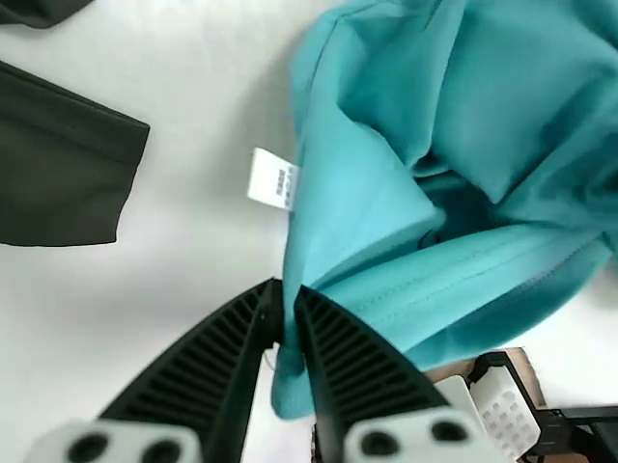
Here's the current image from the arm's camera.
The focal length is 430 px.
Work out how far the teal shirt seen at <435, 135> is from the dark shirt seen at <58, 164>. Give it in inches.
6.0 in.
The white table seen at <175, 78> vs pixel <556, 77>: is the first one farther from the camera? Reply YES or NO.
YES.
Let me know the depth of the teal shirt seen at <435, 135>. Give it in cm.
16.5 cm.
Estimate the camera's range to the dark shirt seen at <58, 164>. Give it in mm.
183 mm.
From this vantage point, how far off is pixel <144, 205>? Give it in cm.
20.1 cm.
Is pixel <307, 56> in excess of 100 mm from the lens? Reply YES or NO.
YES.
